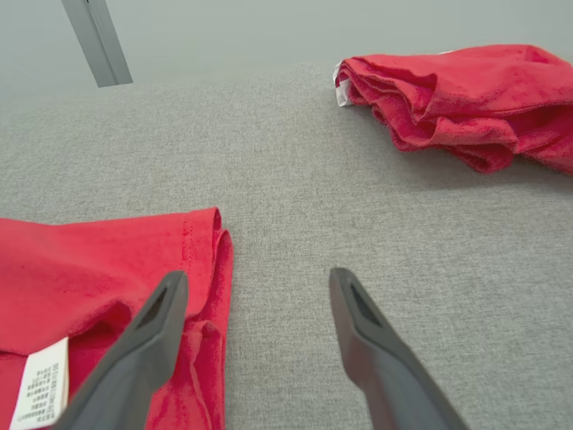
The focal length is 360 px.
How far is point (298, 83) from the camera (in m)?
0.328
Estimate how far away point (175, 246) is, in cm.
18.6
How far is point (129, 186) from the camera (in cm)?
24.4
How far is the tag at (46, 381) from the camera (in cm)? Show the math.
Actual size ~ 3.5 cm
Opposite edges: (34, 429), (56, 342)
Apparent size = sqrt((56 - 34)**2 + (429 - 342)**2) = 90 px
Distance = focal length * actual size / apparent size = 360 * 3.5 / 90 = 14.0 cm
